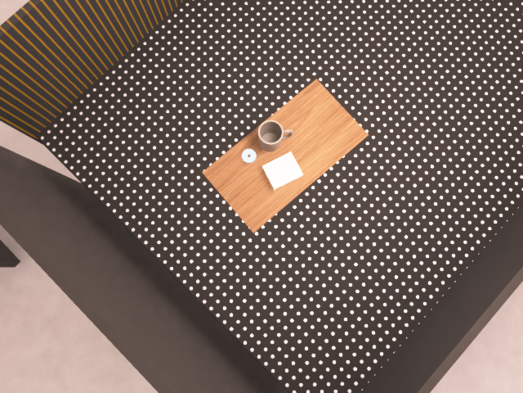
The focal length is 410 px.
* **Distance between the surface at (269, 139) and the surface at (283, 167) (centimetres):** 10.1
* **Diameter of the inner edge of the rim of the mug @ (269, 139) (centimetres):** 6.1
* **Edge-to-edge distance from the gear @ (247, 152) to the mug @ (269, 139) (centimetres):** 2.3
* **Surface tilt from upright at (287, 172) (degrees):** 90
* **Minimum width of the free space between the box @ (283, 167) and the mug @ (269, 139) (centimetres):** 2.7
